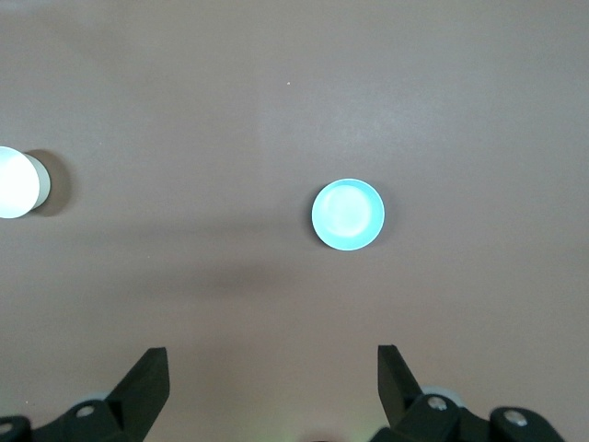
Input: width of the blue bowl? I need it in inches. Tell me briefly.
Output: That'd be about 4.8 inches.
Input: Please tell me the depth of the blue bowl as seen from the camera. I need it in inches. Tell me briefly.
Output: 24.5 inches from the camera.
